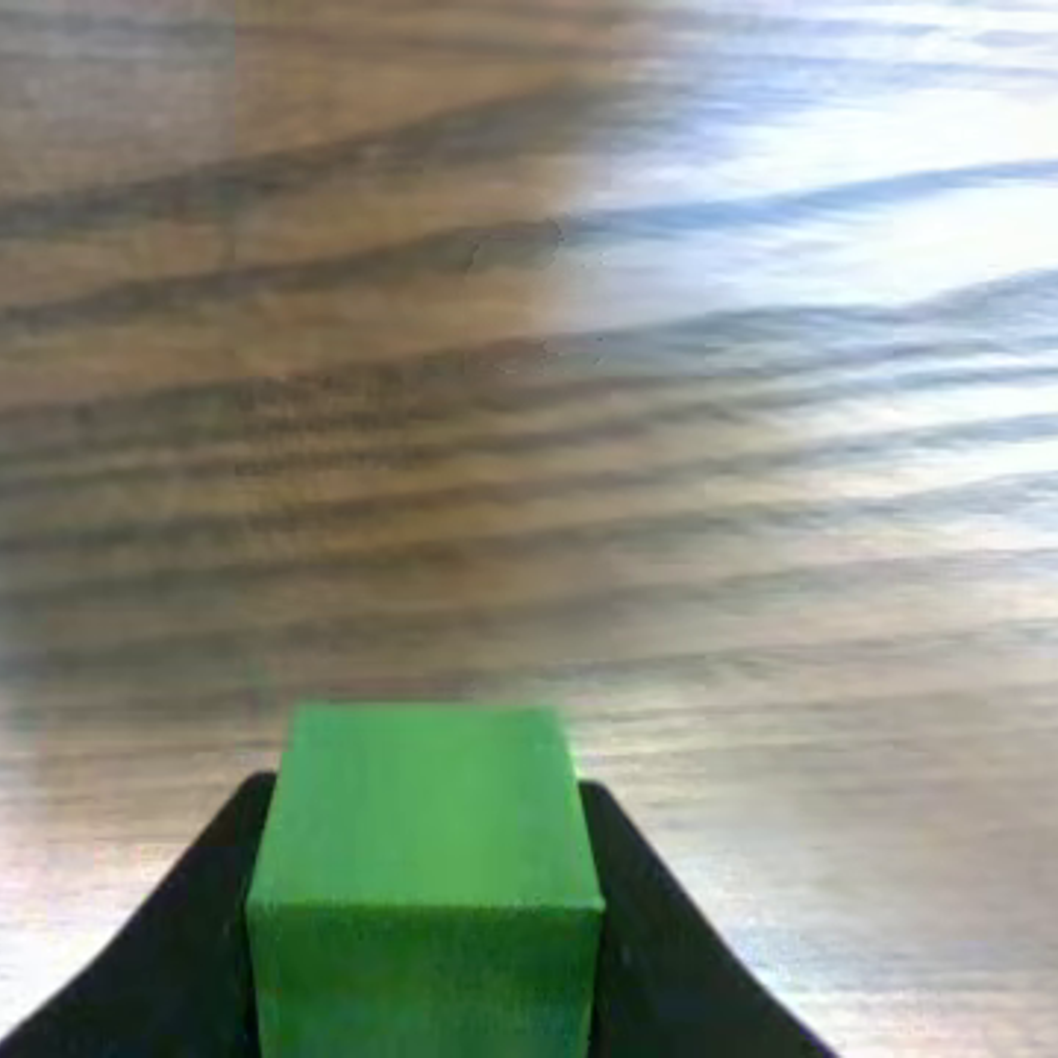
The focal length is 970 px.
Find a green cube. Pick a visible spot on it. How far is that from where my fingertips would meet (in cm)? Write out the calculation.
Where the fingertips would meet: pixel (421, 835), depth ≈ 9.9 cm
Green cube: pixel (427, 906), depth ≈ 7.2 cm
Ahead = object depth - fingertip depth = 7.2 - 9.9 = -2.7 cm
Right of the fingertips ≈ 0.0 cm
Down from the fingertips ≈ -0.3 cm
Distance = sqrt(ahead^2 + right^2 + down^2) = sqrt((-2.7)^2 + 0.0^2 + (-0.3)^2) = 2.7 cm
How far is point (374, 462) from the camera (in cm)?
11.1
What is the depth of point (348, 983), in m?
0.074
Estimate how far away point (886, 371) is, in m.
0.108
